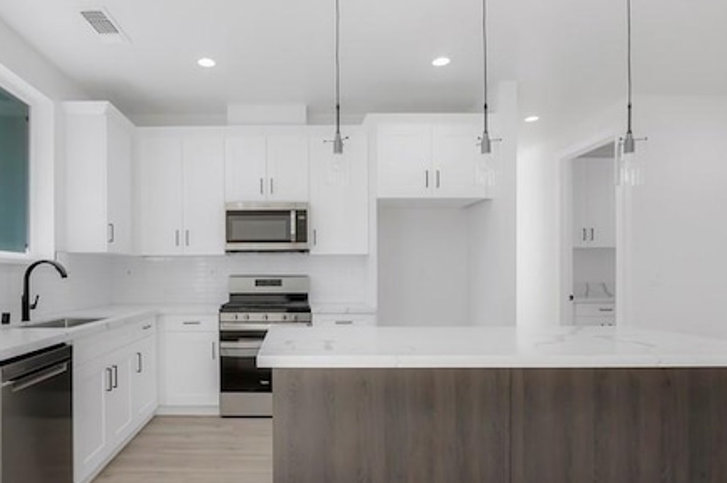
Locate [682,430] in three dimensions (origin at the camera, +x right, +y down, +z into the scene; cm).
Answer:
(129, 78, 216)

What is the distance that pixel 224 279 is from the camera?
4557 millimetres

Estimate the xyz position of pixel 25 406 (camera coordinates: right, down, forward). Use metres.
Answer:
(-1.45, 0.71, 1.88)

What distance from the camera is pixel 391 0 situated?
2848mm

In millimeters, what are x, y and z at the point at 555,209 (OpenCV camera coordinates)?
(2050, -325, 5727)

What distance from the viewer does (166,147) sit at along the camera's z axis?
4286mm

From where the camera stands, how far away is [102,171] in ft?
11.7

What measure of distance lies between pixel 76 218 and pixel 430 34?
2858 mm

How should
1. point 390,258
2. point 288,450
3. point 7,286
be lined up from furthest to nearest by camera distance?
point 390,258, point 7,286, point 288,450

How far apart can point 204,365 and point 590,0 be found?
3.70 metres

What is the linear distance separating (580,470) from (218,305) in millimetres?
3343

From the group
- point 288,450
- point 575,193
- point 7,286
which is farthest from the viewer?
point 575,193

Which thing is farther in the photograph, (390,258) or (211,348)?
(390,258)

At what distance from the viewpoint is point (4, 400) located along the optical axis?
5.68ft

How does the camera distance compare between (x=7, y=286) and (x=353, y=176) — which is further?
(x=353, y=176)

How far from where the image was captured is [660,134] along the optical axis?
15.8 ft

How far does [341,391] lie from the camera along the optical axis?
6.48 feet

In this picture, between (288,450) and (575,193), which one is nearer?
(288,450)

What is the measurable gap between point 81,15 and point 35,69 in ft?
2.34

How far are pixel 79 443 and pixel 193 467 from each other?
0.78 m

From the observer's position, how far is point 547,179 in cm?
603

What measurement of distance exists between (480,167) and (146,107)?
10.9ft

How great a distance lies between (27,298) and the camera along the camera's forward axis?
2.77 meters
